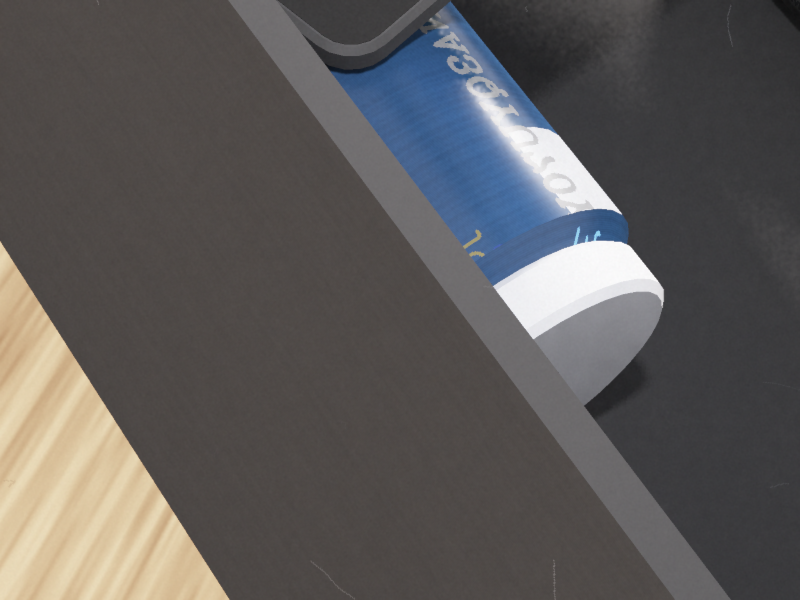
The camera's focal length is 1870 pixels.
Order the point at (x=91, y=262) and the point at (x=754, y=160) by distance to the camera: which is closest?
the point at (x=91, y=262)

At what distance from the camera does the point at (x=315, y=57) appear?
approximately 35.2 cm

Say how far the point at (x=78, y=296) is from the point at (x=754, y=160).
approximately 23.8 cm

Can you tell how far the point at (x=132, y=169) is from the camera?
approximately 39.6 cm

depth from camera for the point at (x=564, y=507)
approximately 31.8 cm

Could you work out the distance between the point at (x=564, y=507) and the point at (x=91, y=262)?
approximately 14.8 cm

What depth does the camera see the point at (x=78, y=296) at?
approximately 43.0 cm

